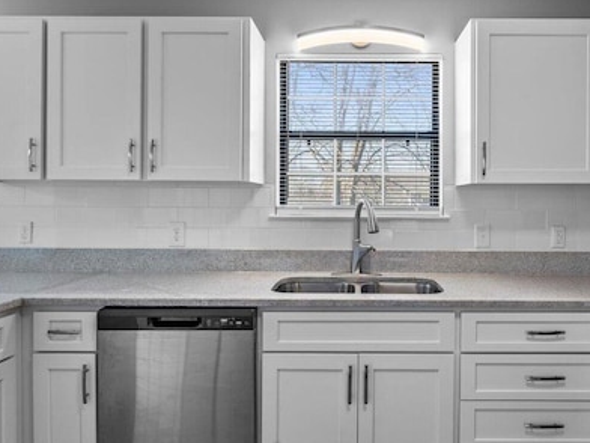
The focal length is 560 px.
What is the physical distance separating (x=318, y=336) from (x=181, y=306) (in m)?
0.55

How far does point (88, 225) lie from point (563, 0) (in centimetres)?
276

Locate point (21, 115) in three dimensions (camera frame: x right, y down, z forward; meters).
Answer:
(-1.25, -0.49, 2.75)

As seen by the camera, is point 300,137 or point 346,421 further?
point 300,137

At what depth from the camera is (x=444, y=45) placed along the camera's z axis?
2.85 meters

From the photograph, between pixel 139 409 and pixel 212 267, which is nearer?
pixel 139 409

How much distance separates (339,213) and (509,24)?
4.06ft

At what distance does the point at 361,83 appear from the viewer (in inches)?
116

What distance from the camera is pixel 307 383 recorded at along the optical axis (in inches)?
87.8

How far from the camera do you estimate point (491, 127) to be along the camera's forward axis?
2486 mm

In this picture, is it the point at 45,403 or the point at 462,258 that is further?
the point at 462,258

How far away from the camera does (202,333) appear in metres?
2.23

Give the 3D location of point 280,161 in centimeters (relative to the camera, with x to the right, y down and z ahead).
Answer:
(-7, -32, 300)

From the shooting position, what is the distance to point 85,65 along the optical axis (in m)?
2.70

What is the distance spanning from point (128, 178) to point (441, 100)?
160cm

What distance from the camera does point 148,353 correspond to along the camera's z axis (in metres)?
2.26

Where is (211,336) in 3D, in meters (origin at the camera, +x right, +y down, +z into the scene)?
(-0.31, 0.44, 2.23)

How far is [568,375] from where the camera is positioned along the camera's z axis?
2.10 m

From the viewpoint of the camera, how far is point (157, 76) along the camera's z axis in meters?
2.65

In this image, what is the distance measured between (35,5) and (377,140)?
193 centimetres

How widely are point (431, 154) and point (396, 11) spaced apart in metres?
0.77
